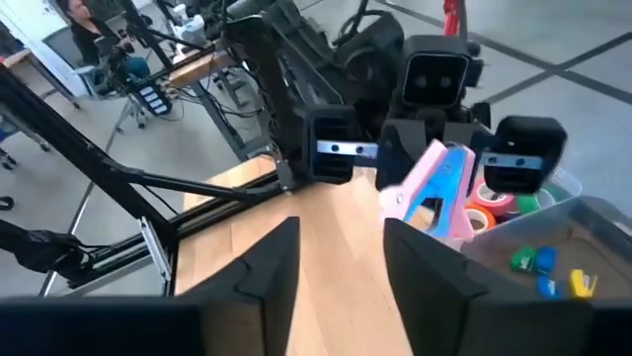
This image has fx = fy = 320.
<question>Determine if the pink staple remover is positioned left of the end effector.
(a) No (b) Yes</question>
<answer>a</answer>
